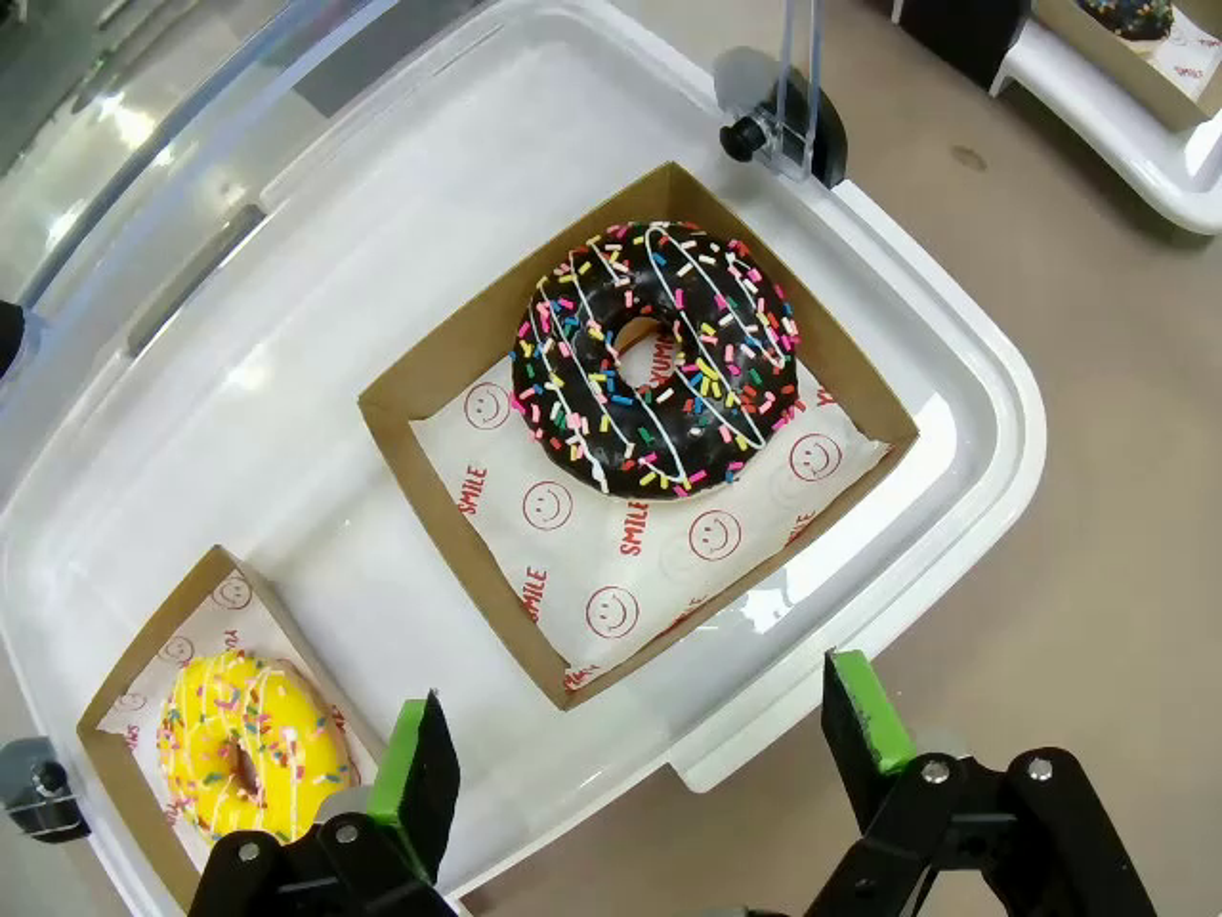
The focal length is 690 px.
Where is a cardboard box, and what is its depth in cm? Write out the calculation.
Location: (472, 339)
Edge pixels: (449, 564), (808, 295)
Size in the image = sqrt((808 - 449)^2 + (564 - 295)^2) = 449 px
Real size: about 14.8 cm
Depth = focal length * real size / size in the image = 690 * 14.8 / 449 = 22.7 cm
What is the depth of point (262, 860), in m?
0.082
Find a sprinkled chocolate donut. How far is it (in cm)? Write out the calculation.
Location: (669, 440)
Edge pixels: (544, 450), (763, 277)
Size in the image = sqrt((763 - 544)^2 + (450 - 277)^2) = 279 px
Real size: about 8.8 cm
Depth = focal length * real size / size in the image = 690 * 8.8 / 279 = 21.8 cm
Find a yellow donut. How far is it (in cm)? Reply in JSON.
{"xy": [235, 705], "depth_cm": 22.1}
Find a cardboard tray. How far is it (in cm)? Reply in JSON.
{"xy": [117, 768], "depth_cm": 24.4}
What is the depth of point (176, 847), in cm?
24.1
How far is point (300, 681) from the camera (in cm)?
23.4
